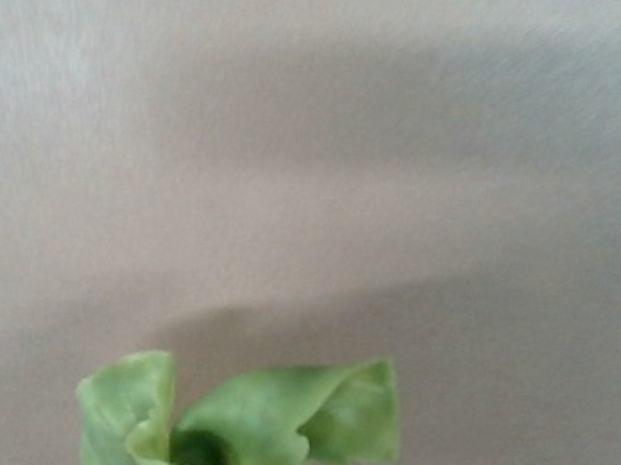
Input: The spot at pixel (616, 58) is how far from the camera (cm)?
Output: 20.4 cm
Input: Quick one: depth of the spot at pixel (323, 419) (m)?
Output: 0.143 m
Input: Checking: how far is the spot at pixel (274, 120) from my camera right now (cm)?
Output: 19.6 cm
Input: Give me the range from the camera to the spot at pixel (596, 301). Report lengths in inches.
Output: 8.6 in
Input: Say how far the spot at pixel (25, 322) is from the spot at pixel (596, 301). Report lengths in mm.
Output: 173 mm
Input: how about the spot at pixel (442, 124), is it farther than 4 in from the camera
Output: yep
